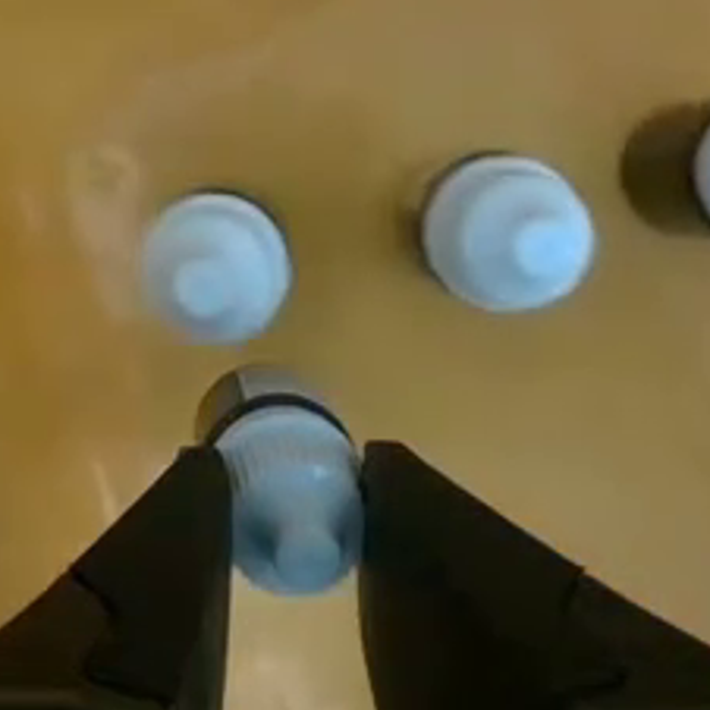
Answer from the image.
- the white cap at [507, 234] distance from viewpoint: 11 cm
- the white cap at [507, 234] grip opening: 2 cm
